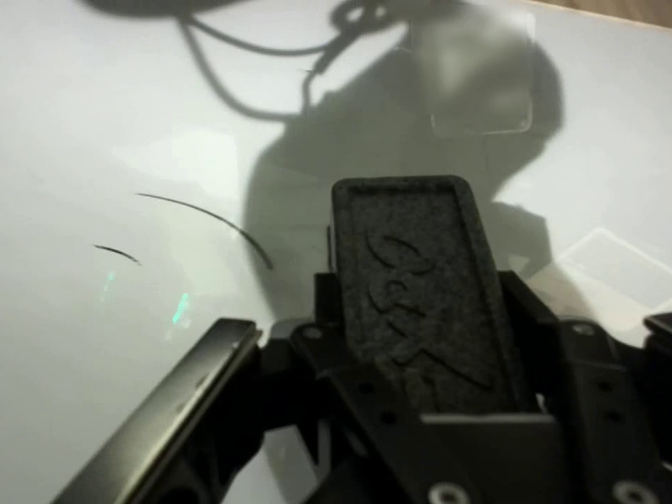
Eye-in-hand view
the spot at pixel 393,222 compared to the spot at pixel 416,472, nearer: spot at pixel 416,472
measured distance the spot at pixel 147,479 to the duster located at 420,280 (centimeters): 9.9
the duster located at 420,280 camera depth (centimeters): 15.7
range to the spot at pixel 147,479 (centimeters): 7.9
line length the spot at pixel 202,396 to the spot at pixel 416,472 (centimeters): 4.5
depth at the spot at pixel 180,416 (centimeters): 9.3
